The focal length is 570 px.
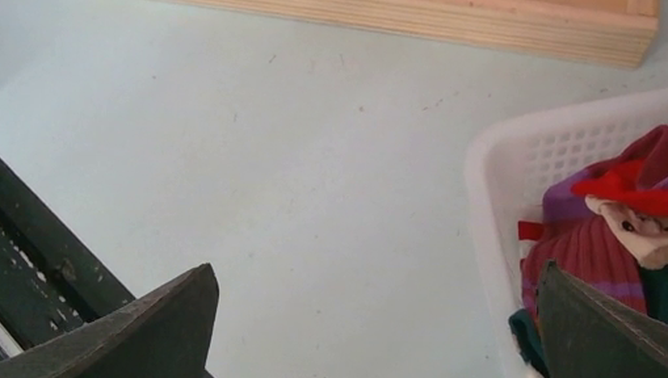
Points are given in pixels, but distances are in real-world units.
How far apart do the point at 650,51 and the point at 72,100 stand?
21.22 inches

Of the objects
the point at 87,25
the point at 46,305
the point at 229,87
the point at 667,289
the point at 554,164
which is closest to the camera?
the point at 667,289

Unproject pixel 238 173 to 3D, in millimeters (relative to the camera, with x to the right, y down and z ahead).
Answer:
(-82, -13, 503)

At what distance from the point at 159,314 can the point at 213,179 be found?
40.1 cm

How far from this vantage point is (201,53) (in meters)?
0.566

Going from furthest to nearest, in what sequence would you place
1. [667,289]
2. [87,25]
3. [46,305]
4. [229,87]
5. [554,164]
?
[87,25]
[229,87]
[46,305]
[554,164]
[667,289]

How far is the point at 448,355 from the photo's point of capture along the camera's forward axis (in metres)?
0.410

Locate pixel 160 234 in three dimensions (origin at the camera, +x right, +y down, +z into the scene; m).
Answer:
(-0.145, 0.039, 0.491)

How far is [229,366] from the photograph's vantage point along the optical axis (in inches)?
17.13

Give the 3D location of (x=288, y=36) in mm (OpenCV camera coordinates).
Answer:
(-43, -147, 558)

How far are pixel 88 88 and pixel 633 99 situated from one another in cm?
48.2

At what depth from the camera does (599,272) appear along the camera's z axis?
33.3 centimetres

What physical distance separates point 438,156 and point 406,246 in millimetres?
84

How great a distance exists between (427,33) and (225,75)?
0.193 m

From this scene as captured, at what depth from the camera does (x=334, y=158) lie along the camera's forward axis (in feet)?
1.623

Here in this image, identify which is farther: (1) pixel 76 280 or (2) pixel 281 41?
(2) pixel 281 41

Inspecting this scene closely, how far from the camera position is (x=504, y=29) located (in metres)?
0.488

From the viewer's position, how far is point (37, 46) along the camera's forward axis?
0.602 metres

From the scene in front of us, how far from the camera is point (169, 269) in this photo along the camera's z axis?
1.564 feet

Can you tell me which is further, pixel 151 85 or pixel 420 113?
pixel 151 85

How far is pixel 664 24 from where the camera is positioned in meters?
0.499

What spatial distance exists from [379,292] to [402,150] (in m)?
0.126

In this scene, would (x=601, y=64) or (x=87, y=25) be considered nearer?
(x=601, y=64)
